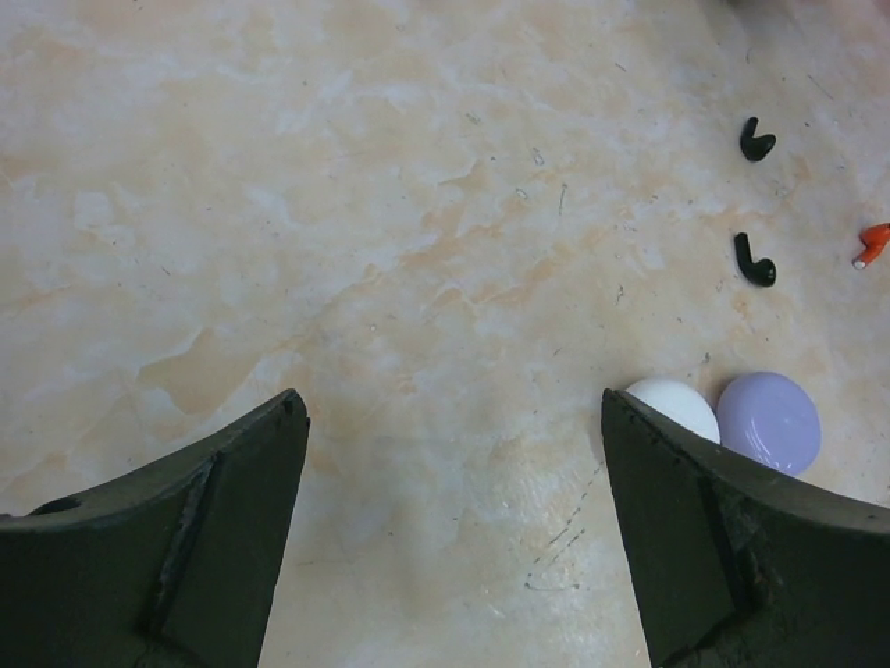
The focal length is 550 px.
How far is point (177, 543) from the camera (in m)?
0.080
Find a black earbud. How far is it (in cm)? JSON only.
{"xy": [758, 272], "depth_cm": 28.4}
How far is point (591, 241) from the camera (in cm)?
27.0
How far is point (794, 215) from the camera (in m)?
0.314
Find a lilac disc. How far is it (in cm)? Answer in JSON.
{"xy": [768, 418], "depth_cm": 24.2}
